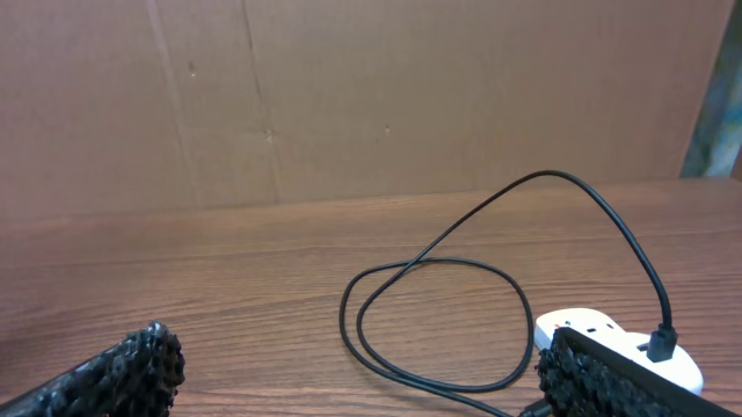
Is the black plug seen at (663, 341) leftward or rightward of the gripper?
I'd say right.
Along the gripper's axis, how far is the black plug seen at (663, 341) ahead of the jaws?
About 4.1 in along the axis.
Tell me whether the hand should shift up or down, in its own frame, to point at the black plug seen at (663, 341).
It's down in the gripper's frame.
